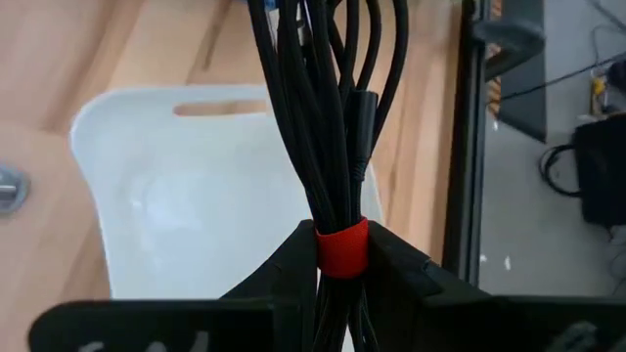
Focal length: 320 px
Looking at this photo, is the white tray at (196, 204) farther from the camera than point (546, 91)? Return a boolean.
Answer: false
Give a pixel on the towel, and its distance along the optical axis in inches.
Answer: towel not visible
